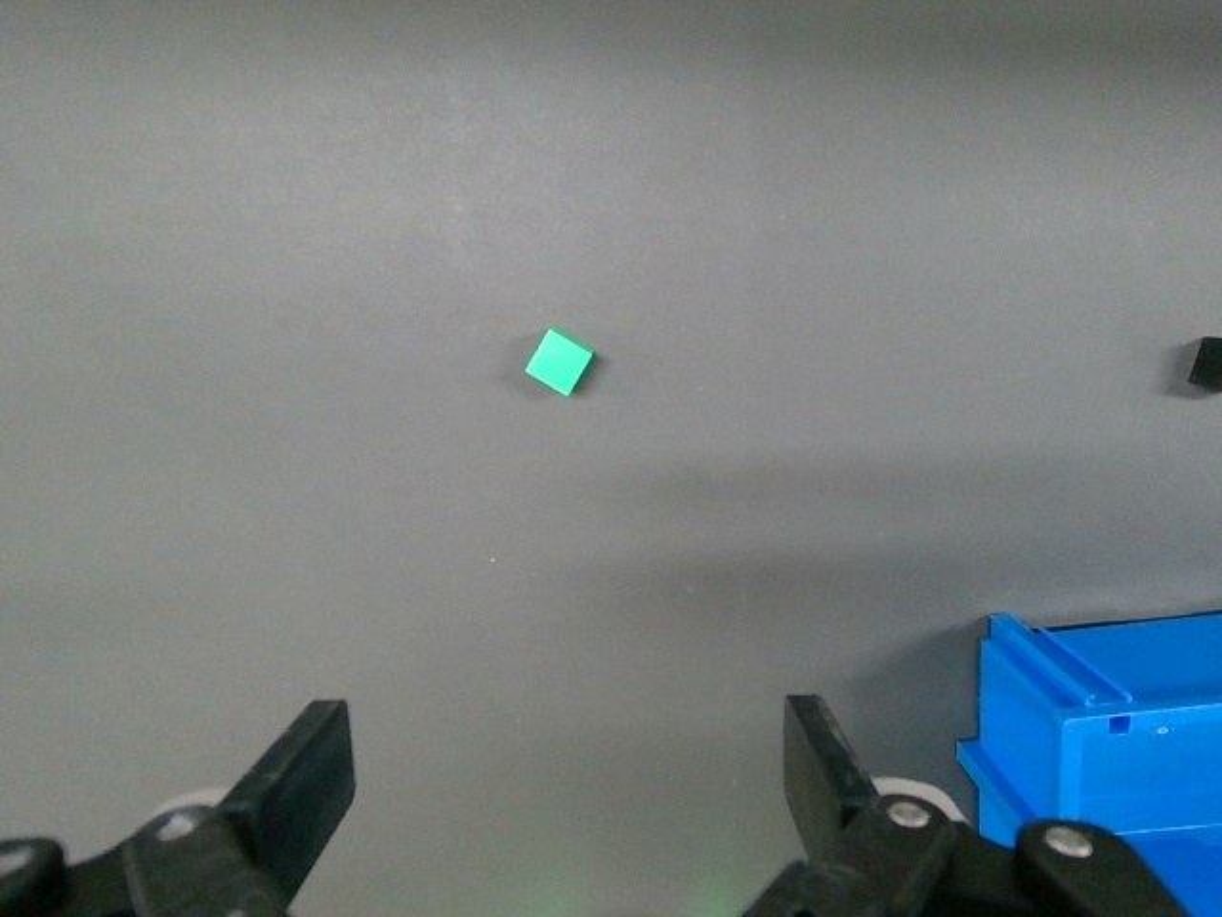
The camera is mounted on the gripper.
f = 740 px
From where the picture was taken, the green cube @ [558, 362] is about 54cm away.
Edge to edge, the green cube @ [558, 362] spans 4cm.
